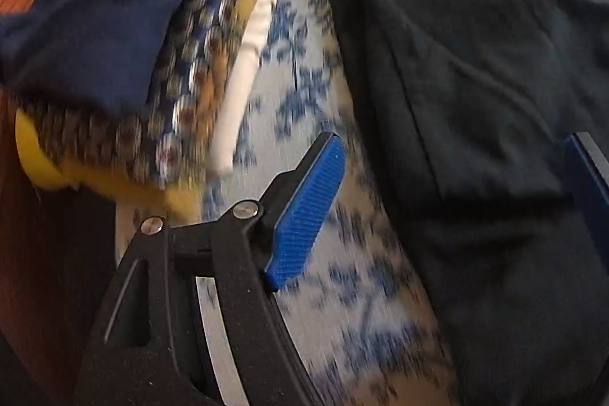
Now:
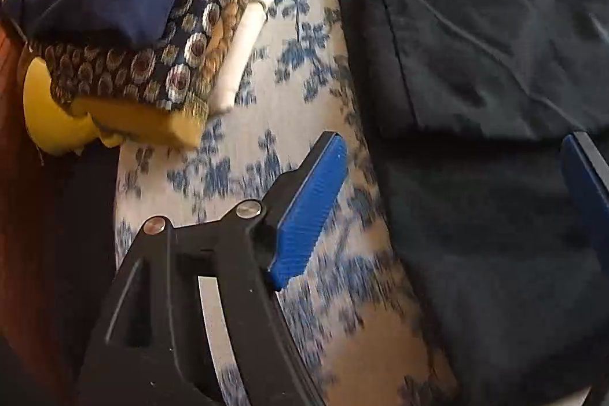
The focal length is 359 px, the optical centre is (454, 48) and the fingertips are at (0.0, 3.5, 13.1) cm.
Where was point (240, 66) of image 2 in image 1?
[235, 122]
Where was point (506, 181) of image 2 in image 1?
[538, 244]
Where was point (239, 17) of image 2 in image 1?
[230, 68]
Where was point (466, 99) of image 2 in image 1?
[490, 157]
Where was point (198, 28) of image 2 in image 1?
[185, 91]
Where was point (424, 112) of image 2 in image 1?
[445, 174]
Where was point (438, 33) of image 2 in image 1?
[453, 79]
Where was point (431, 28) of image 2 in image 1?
[444, 73]
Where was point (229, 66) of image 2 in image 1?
[223, 124]
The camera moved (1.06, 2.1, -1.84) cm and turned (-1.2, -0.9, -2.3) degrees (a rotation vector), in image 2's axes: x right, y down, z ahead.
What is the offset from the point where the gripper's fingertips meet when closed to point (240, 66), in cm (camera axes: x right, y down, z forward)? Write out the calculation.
In image 1: (235, 122)
Lens distortion: too large to triangulate
Depth by eye ≈ 17.9 cm
Right of the camera ≈ -12.3 cm
Down from the camera ≈ 1.1 cm
Offset = (right, down, depth) - fingertips = (-12.3, 1.1, 17.9) - (0.0, 3.5, 13.1) = (-12.3, -2.4, 4.8) cm
Would the fingertips close on that exact spot? no
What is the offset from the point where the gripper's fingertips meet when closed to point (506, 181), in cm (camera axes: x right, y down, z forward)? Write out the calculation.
In image 1: (538, 244)
Lens distortion: too large to triangulate
Depth by eye ≈ 15.7 cm
Right of the camera ≈ 2.4 cm
Down from the camera ≈ 6.2 cm
Offset = (right, down, depth) - fingertips = (2.4, 6.2, 15.7) - (0.0, 3.5, 13.1) = (2.4, 2.7, 2.6) cm
Would the fingertips close on that exact spot? no
